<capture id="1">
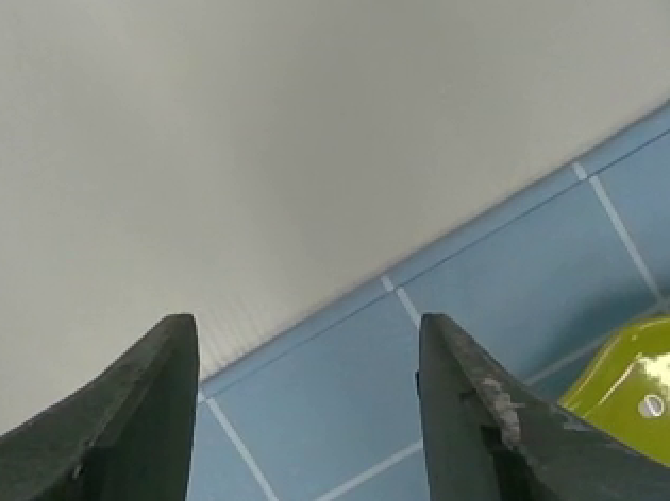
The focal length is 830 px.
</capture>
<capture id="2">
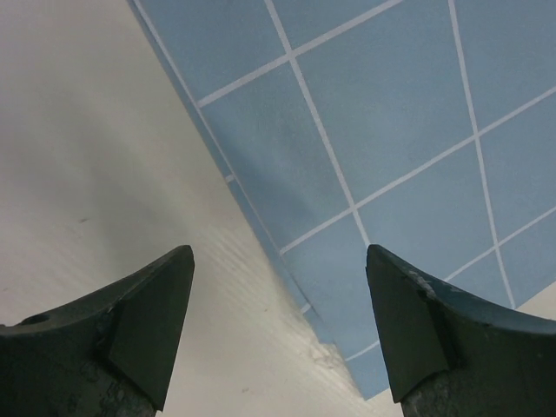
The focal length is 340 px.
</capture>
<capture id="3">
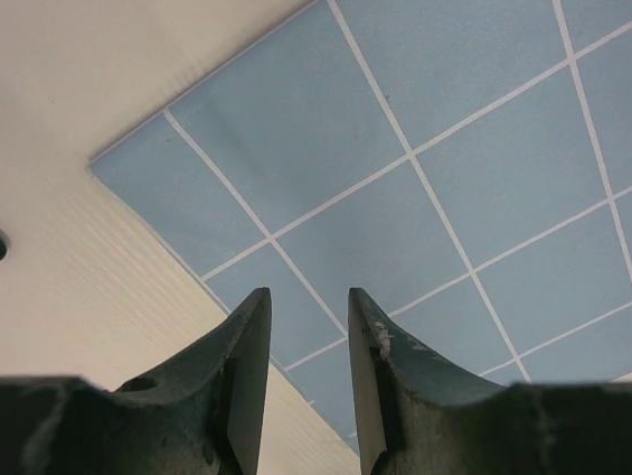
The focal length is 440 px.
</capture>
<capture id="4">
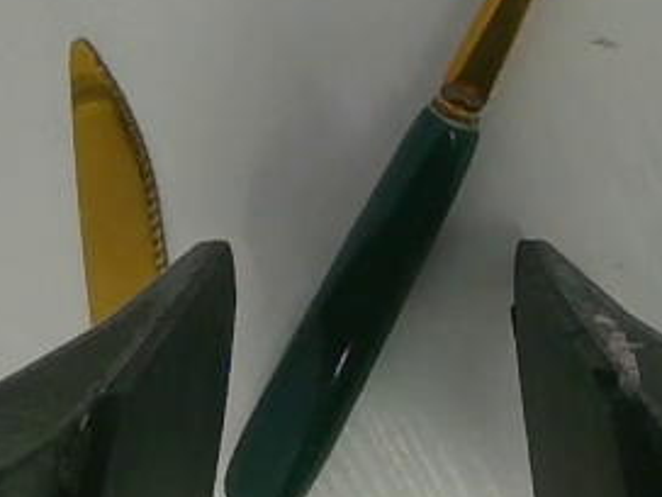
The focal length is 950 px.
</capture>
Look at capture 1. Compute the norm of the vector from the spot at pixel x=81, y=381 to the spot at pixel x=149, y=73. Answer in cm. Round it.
The distance is about 12 cm.
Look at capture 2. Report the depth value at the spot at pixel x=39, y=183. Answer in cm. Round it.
Roughly 13 cm from the viewpoint.
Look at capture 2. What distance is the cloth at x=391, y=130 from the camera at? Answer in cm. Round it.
Roughly 17 cm from the viewpoint.
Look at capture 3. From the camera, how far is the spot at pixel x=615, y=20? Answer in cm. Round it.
About 19 cm.
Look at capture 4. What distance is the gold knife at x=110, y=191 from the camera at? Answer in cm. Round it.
17 cm or so.
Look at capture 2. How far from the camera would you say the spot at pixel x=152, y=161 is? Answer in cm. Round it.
14 cm, roughly.
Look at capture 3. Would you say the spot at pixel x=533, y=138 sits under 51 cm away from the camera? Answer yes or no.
Yes.
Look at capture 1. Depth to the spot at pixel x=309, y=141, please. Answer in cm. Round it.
Close to 31 cm.
